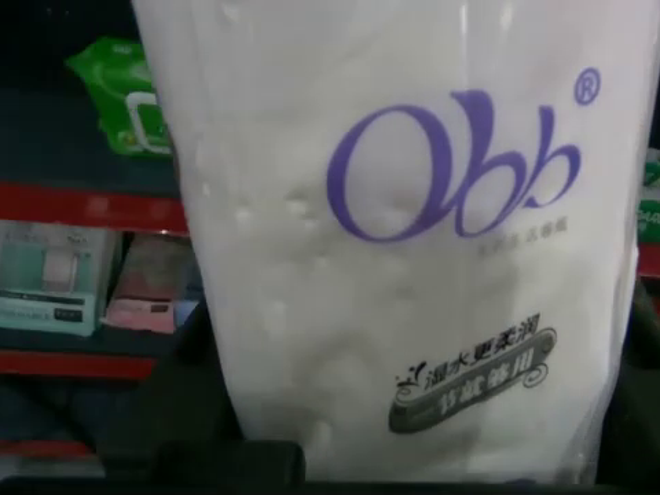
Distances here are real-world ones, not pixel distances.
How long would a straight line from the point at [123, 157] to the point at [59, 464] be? Looks like 93.8 cm.
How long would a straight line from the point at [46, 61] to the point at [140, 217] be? Looks like 28.4 cm.
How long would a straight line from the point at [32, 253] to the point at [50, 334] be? Looks like 14.2 cm.
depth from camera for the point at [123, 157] 48.7 cm, roughly.
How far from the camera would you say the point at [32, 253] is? About 79.4 cm.
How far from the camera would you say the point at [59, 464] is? Close to 108.8 cm.
